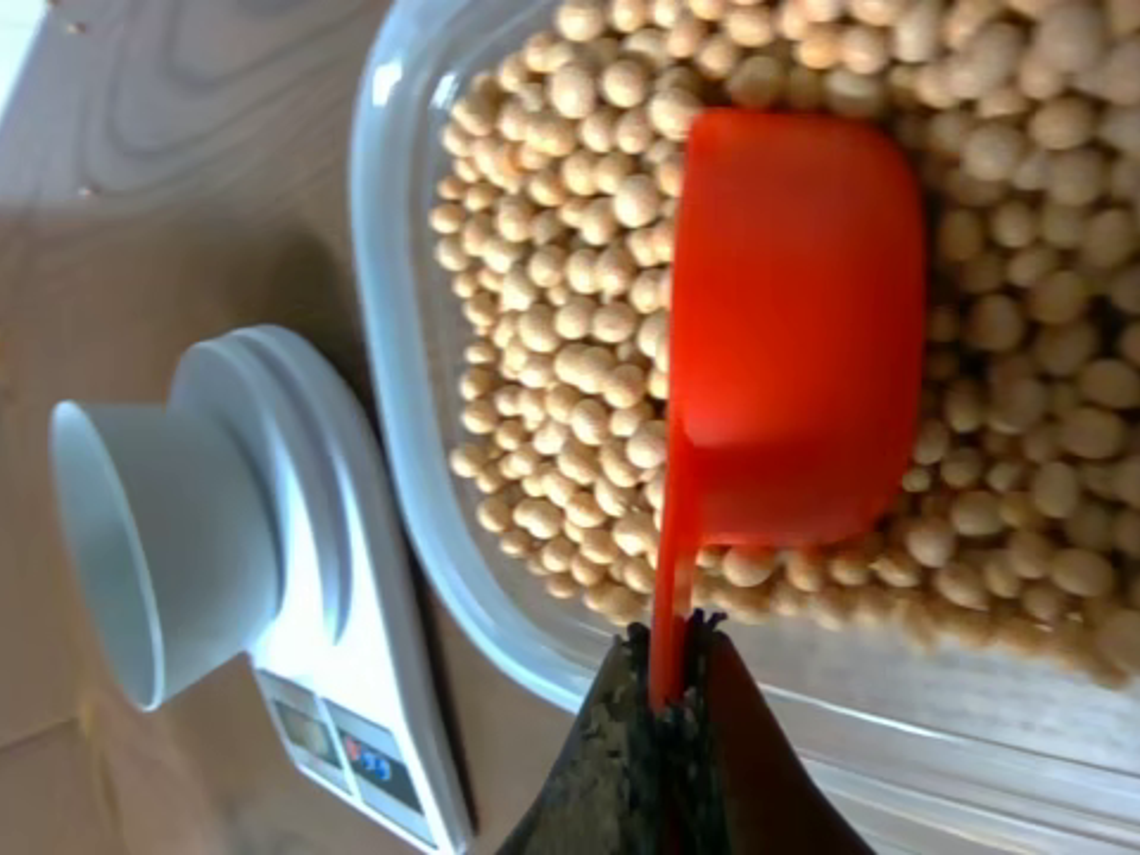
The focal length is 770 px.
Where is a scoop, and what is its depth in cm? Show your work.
Location: (801, 214)
Edges: (669, 407), (913, 422)
Size in pixels = sqrt((913 - 669)^2 + (422 - 407)^2) = 244 px
Physical size: about 3.0 cm
Depth = focal length * physical size / size in pixels = 770 * 3.0 / 244 = 9.5 cm
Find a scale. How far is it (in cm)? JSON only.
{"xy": [257, 390], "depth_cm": 27.8}
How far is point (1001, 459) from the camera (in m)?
0.099
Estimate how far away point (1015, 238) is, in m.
0.089
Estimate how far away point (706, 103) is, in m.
0.108
